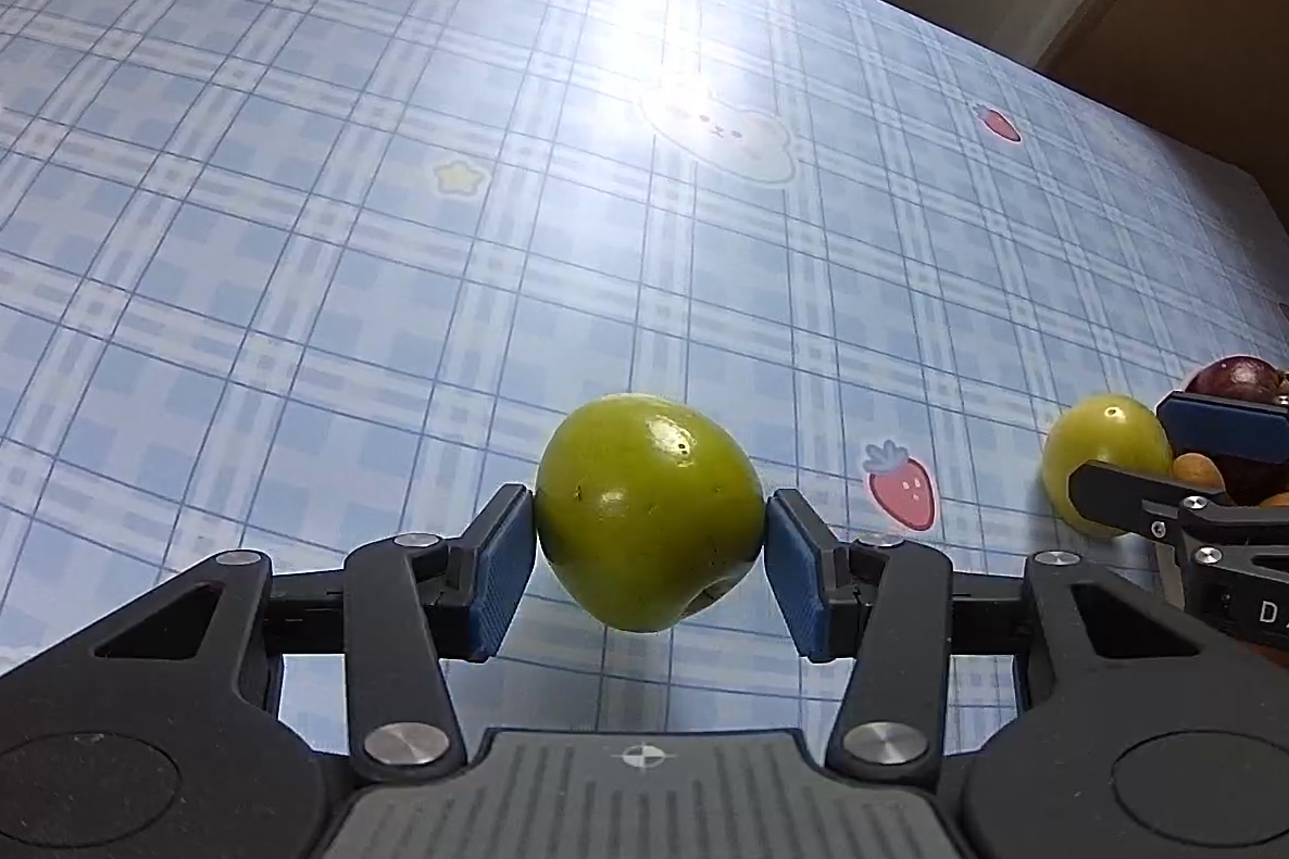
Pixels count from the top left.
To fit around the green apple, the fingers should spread forty-one millimetres.
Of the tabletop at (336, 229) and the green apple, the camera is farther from the tabletop.
